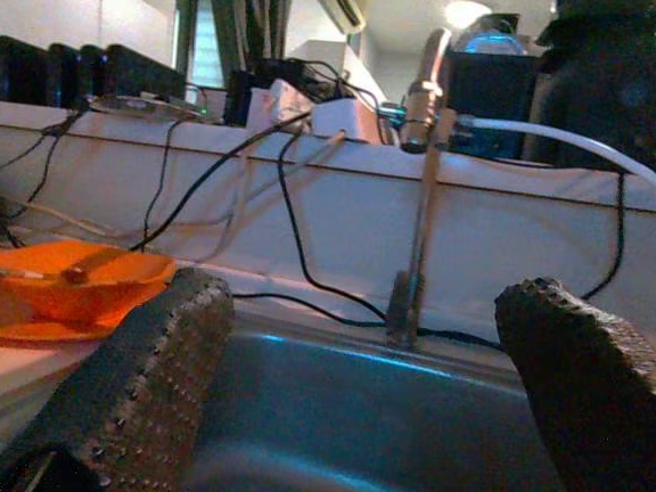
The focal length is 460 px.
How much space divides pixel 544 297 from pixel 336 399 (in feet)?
1.537

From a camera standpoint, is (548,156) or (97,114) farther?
(97,114)

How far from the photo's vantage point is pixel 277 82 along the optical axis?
1.994ft

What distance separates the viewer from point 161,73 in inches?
31.79

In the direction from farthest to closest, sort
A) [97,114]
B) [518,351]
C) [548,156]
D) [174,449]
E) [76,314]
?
[97,114] → [548,156] → [76,314] → [518,351] → [174,449]

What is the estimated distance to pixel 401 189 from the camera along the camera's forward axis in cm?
56.0

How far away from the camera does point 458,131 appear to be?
33.0 centimetres

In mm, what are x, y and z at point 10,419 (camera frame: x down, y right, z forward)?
(122, -222, 322)

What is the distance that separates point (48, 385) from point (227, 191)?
0.329 metres

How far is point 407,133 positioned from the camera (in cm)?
33.1

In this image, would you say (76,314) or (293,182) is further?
(293,182)

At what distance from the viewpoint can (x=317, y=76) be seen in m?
0.647

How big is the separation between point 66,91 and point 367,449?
2.414 feet

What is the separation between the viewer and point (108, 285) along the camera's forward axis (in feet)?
1.492

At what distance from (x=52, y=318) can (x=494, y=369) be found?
48.0 centimetres

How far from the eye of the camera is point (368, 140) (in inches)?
21.78

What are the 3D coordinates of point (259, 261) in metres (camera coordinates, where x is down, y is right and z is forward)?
(0.022, -0.095, 0.637)

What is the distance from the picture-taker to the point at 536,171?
502mm

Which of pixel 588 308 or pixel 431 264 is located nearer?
pixel 588 308

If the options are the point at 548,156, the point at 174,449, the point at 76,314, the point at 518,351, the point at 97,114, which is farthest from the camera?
the point at 97,114

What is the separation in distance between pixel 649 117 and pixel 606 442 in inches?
23.21

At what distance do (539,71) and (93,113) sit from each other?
2.070 feet

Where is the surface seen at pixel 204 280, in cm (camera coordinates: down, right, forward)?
(0.7, -2.4, 8.9)
